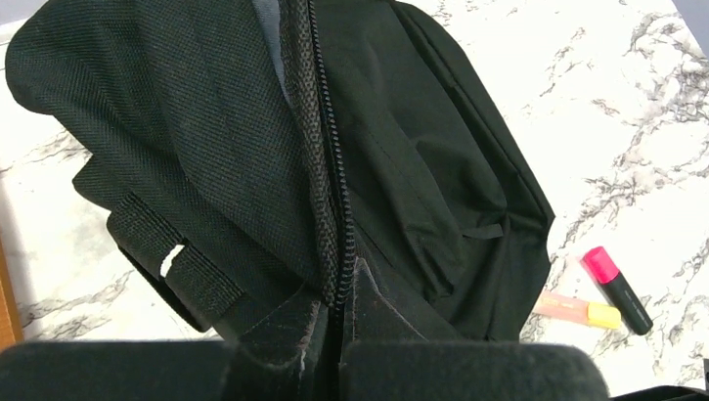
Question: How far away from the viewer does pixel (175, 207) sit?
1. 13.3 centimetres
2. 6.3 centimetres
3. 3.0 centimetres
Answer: 1. 13.3 centimetres

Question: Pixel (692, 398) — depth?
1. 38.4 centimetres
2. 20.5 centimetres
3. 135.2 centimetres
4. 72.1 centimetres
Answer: 2. 20.5 centimetres

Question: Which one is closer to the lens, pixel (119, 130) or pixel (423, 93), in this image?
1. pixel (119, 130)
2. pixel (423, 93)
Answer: 1. pixel (119, 130)

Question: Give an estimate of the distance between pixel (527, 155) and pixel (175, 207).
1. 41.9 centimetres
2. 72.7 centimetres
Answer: 1. 41.9 centimetres

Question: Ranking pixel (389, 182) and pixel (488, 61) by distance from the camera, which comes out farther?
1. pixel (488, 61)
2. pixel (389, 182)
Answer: 1. pixel (488, 61)

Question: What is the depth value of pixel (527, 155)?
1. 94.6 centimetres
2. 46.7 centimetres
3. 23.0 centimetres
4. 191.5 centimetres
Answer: 2. 46.7 centimetres

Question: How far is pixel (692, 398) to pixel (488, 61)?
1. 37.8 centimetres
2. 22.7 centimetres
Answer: 1. 37.8 centimetres

